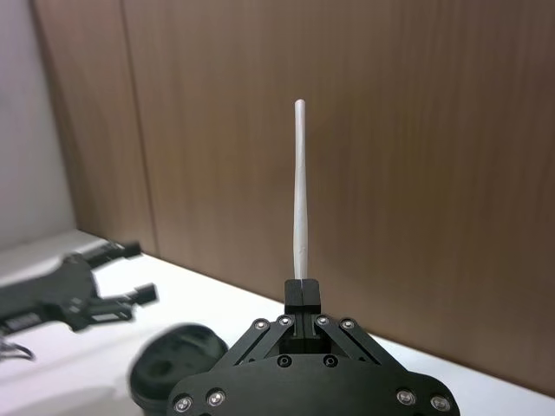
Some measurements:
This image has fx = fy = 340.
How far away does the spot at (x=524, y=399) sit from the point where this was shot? The camera sees the spot at (x=524, y=399) at a depth of 14.4 in.
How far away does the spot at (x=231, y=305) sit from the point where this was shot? The camera sees the spot at (x=231, y=305) at a depth of 22.1 in.
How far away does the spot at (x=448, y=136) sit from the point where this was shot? The camera sees the spot at (x=448, y=136) at a depth of 14.0 in.
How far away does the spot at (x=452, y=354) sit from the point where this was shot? The camera sees the spot at (x=452, y=354) at a depth of 16.6 in.
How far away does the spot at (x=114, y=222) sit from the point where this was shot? The camera sees the spot at (x=114, y=222) at a depth of 33.1 in.
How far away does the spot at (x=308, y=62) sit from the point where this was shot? The camera sees the spot at (x=308, y=62) at a depth of 16.7 in.
